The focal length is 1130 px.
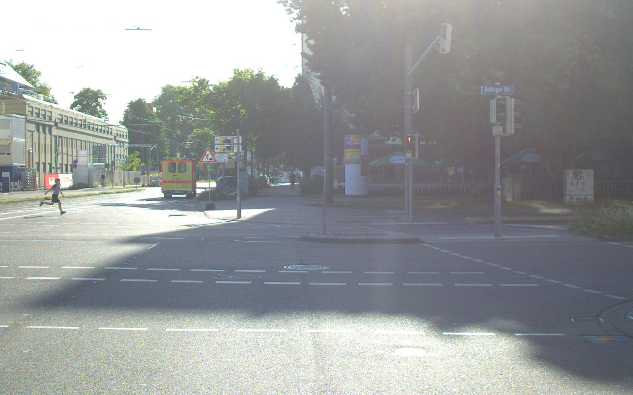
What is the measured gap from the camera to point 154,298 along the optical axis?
1437 cm

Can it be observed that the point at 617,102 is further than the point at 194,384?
Yes

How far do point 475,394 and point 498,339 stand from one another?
2992 millimetres

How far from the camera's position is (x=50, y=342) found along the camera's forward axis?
10598 millimetres

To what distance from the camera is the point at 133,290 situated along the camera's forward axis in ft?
49.7

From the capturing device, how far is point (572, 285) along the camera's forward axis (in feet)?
53.9

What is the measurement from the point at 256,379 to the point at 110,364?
139 cm

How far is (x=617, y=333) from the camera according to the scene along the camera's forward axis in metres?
11.8

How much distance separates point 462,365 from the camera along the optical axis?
9.59 metres

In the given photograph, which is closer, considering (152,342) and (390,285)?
(152,342)

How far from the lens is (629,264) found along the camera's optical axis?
1957 cm

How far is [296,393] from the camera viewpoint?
326 inches

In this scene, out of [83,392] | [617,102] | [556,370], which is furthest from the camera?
[617,102]

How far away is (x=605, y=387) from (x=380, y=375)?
5.78ft

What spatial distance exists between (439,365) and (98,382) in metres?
2.90

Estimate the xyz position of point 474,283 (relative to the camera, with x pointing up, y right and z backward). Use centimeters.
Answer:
(-133, 237, -1671)

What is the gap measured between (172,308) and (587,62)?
30.7 meters

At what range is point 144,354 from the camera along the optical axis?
32.7 feet

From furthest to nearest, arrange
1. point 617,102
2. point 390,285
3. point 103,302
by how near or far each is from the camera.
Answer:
point 617,102 > point 390,285 > point 103,302

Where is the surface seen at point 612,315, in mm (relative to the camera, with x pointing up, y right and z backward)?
(-1427, 3511, -13324)

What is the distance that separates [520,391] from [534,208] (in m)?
38.1

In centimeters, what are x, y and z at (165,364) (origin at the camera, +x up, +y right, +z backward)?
(-142, -125, -943)
